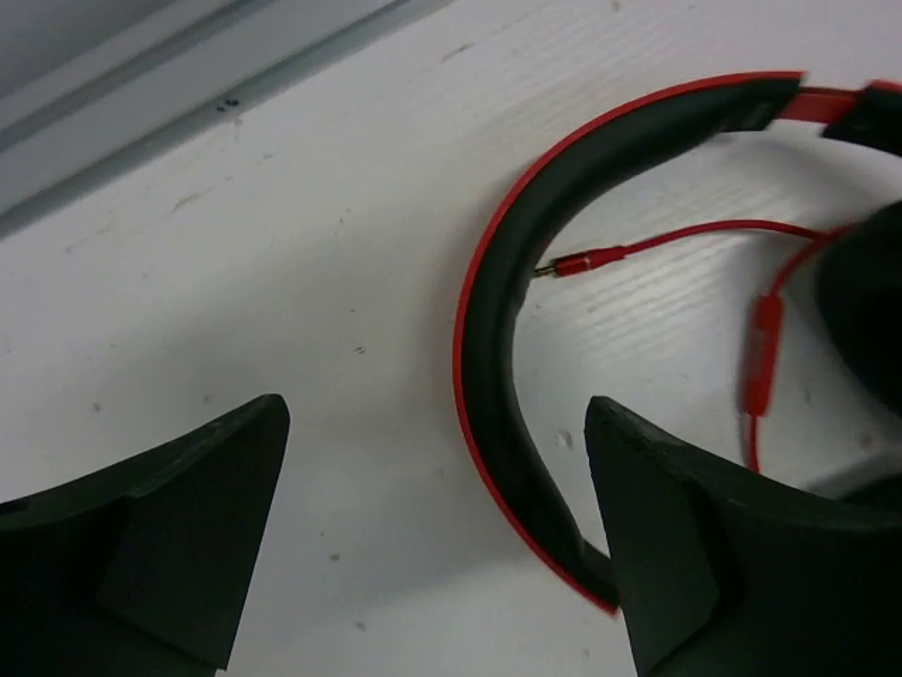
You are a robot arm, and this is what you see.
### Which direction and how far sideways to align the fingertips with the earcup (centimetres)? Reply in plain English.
About 13.6 cm to the right, I think.

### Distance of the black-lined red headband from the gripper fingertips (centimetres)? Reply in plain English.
11.6 cm.

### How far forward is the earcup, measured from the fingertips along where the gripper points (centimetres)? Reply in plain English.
The earcup is 4.3 cm ahead.

